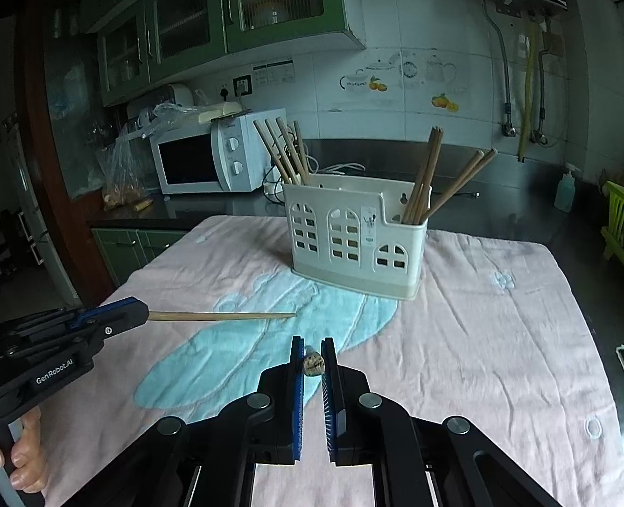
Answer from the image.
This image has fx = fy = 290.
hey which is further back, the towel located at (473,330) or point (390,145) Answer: Point (390,145)
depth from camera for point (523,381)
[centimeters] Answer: 22.5 cm
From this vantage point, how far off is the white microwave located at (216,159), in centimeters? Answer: 81.8 cm
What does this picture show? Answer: Two black grippers are in a kitchen, one holding a wooden chopstick, in front of a pale plastic holder with more chopsticks in it on a cloth-covered counter.
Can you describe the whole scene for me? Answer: This is a kitchen with green cabinets, a white microwave and a tiled wall with fruit pictures on it. A pale pink cloth with a light blue patch covers the surface in front, and a pale plastic holder with wooden chopsticks in both ends stands on it. A black gripper reaches in from the bottom, and another at the left, with a hand near it, holds a chopstick out over the cloth.
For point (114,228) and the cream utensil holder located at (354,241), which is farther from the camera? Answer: Point (114,228)
